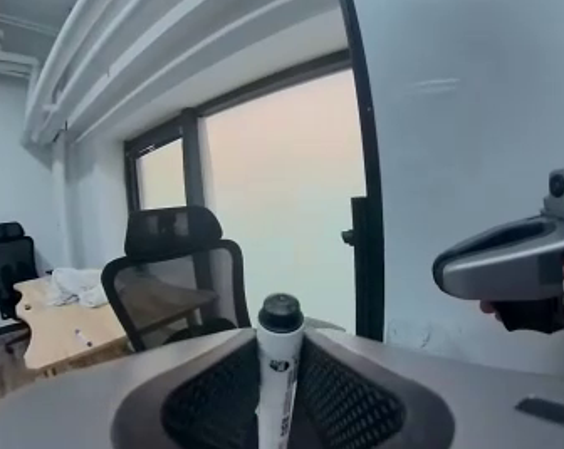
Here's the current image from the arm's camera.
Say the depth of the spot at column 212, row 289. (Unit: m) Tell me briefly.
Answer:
About 0.917 m.
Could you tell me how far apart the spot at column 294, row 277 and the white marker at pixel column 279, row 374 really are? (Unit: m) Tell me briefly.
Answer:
~1.189 m
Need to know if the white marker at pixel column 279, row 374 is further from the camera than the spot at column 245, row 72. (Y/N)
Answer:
N
